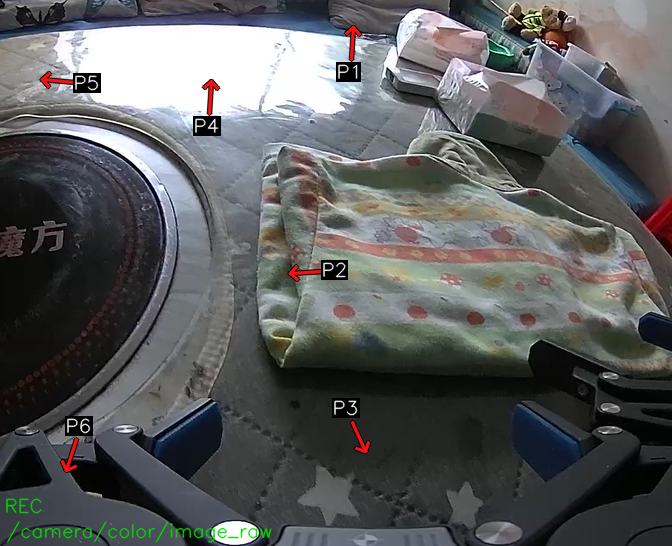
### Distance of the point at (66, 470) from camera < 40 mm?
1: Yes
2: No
2

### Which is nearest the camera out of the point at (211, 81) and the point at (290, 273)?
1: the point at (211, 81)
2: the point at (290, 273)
2

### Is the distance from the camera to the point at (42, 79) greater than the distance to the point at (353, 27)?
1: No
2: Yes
1

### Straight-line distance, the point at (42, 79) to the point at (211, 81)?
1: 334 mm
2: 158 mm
2

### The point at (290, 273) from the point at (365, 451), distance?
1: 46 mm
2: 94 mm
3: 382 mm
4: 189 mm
2

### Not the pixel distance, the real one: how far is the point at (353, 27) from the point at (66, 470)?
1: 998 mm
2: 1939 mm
2

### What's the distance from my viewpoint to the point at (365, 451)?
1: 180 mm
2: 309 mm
1

